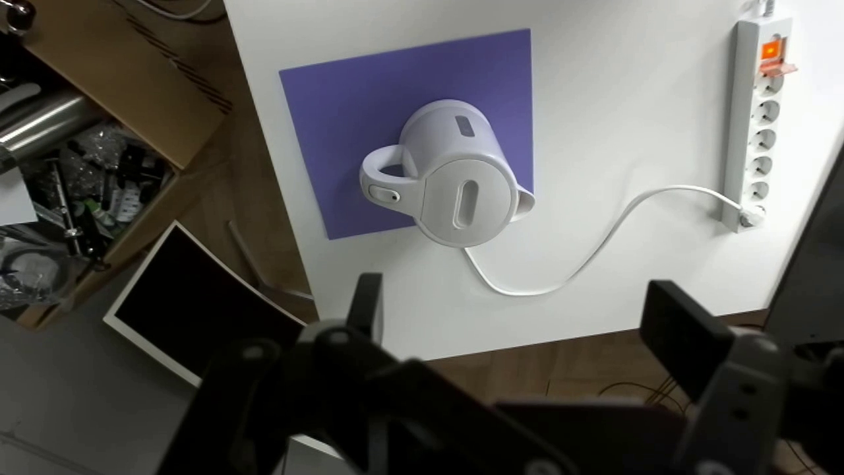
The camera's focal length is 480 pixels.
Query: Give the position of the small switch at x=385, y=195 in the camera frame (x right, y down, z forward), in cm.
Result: (-4.3, -4.9, 53.5)
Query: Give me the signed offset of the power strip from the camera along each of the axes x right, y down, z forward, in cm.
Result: (44.9, -22.7, 64.1)
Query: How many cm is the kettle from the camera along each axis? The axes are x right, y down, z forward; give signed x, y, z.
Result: (3.8, -5.2, 52.8)
